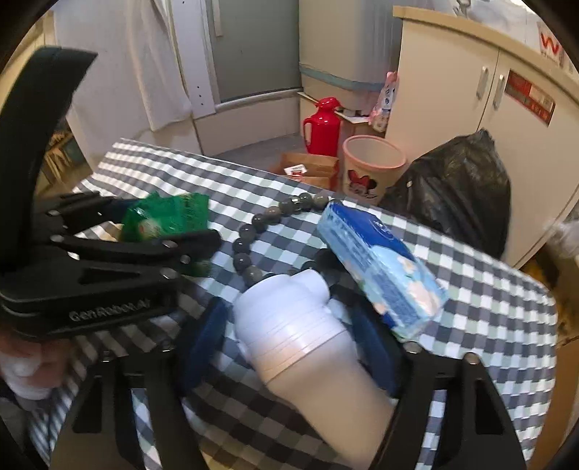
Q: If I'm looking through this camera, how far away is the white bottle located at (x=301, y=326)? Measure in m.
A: About 0.076 m from the camera.
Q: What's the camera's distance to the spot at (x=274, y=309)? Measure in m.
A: It's 0.082 m away.
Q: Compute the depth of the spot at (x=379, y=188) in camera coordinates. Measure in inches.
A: I'd say 28.6 in.
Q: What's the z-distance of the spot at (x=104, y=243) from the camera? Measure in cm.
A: The camera is 7.7 cm from the spot at (x=104, y=243).
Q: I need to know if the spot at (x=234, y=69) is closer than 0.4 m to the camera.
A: no
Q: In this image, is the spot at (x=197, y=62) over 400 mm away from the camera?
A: yes
